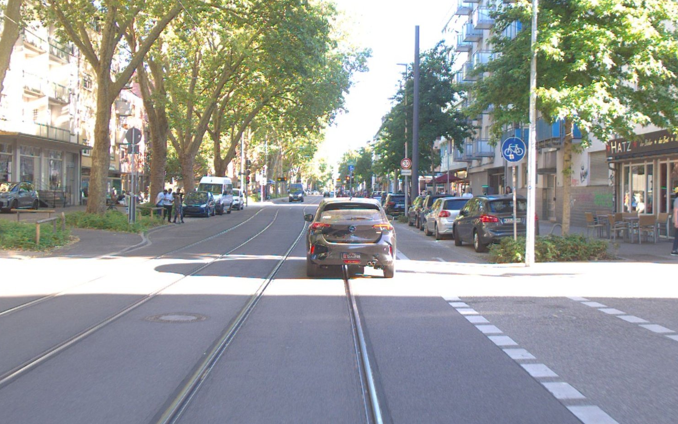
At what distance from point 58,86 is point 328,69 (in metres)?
22.5

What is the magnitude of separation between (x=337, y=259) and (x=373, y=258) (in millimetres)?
628

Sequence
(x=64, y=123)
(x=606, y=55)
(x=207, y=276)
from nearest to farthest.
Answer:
1. (x=207, y=276)
2. (x=606, y=55)
3. (x=64, y=123)

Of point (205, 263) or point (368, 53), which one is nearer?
point (205, 263)

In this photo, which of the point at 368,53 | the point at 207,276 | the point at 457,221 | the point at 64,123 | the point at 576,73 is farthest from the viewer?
the point at 368,53

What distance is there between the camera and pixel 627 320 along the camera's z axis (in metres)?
8.99

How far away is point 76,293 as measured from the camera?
11505 mm

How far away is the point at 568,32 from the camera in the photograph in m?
16.8

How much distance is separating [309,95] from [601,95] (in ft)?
164

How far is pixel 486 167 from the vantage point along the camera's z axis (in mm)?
51798

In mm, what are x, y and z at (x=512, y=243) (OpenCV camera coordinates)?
(4346, 744, 18274)

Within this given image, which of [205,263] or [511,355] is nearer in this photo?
[511,355]

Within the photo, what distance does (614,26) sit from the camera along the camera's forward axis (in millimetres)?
16944

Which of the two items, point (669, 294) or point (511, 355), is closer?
point (511, 355)

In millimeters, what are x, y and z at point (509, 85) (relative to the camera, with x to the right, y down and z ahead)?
(4054, -2868, 17301)

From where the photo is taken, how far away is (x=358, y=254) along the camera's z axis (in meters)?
13.1

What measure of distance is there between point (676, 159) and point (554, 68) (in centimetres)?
809

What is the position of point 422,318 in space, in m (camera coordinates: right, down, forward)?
(1.07, 1.29, 9.34)

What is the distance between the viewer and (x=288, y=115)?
7584cm

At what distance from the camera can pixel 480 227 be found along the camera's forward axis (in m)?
20.9

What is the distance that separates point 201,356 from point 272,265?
29.0 ft

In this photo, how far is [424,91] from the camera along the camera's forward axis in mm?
42005

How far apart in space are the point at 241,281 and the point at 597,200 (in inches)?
828
